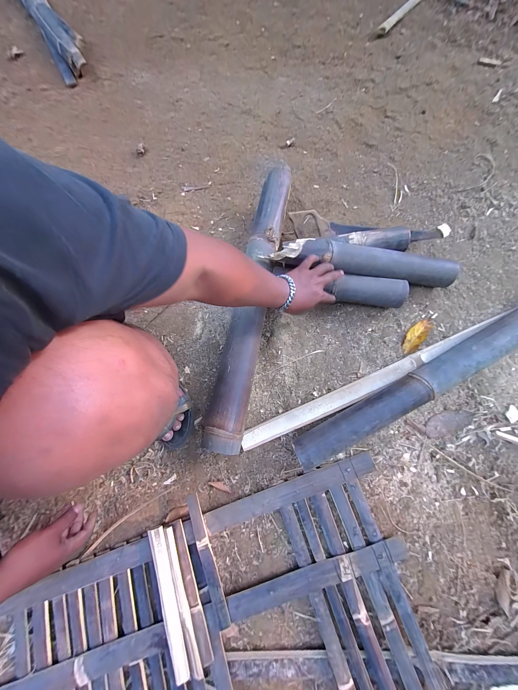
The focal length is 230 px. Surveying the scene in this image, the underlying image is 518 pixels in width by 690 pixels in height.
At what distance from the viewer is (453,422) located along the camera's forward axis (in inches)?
20.85

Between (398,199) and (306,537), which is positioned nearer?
(306,537)

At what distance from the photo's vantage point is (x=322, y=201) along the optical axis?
0.710m

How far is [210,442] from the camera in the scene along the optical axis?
1.531 feet

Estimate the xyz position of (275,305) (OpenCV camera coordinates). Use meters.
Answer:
(0.031, -0.074, 0.432)

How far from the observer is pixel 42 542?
355mm

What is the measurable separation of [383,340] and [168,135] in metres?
0.987

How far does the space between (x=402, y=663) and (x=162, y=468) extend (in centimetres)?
60.8

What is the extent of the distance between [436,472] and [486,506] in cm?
12.0

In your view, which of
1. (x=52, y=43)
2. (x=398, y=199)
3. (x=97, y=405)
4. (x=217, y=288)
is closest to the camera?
(x=97, y=405)

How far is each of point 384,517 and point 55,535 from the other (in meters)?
0.629

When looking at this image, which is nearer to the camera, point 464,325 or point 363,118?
point 464,325

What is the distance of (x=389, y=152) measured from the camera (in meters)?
0.735

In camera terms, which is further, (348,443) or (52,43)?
(52,43)

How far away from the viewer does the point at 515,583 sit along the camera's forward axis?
1.549 ft

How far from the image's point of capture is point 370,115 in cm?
77.8

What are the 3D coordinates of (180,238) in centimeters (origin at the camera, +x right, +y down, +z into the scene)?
(-7.9, -10.7, 22.9)

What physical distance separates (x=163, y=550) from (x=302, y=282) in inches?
24.42

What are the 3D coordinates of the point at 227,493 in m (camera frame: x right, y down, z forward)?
(-0.073, 0.347, 0.533)

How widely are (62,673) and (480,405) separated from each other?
41.08 inches

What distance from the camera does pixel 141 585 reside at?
1.585ft

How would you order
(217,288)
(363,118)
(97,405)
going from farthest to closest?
(363,118) → (217,288) → (97,405)

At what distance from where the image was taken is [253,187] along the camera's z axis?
2.402 ft
